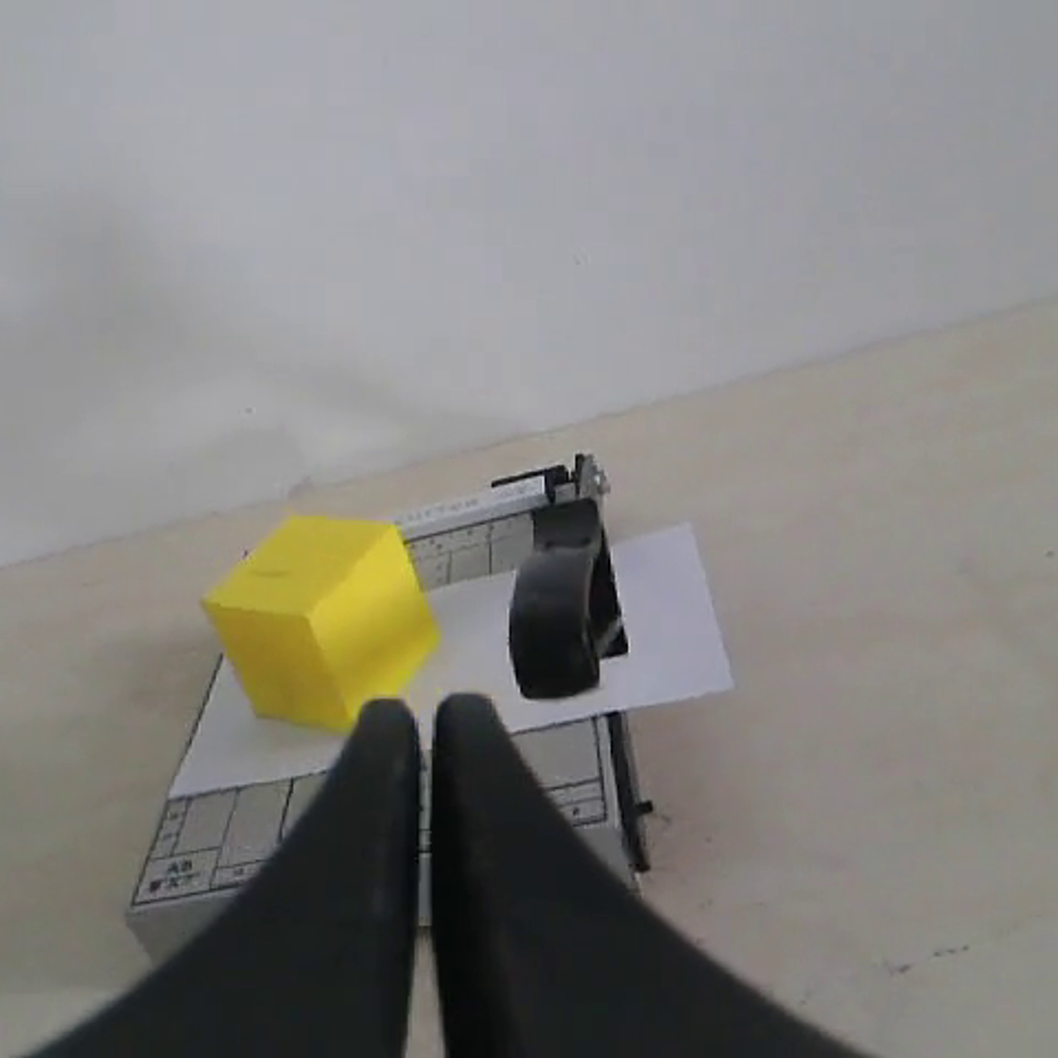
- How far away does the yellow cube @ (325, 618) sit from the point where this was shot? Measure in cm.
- Approx. 40.1 cm.
